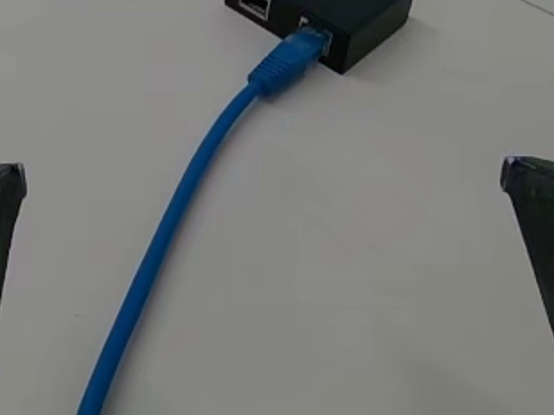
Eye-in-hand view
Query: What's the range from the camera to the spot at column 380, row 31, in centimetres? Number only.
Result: 25.4
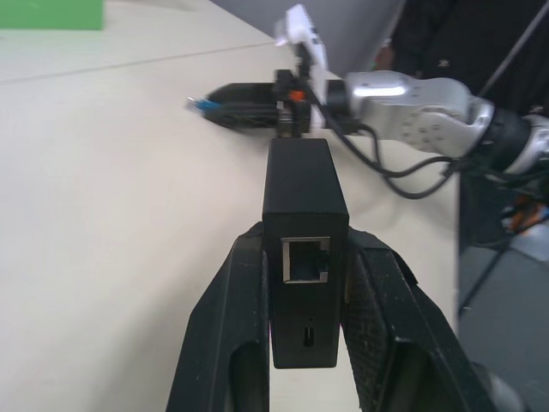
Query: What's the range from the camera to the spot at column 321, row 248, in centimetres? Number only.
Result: 7.8
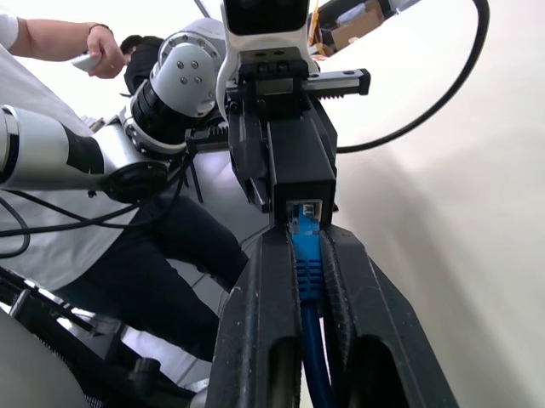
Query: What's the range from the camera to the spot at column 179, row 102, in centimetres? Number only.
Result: 26.5
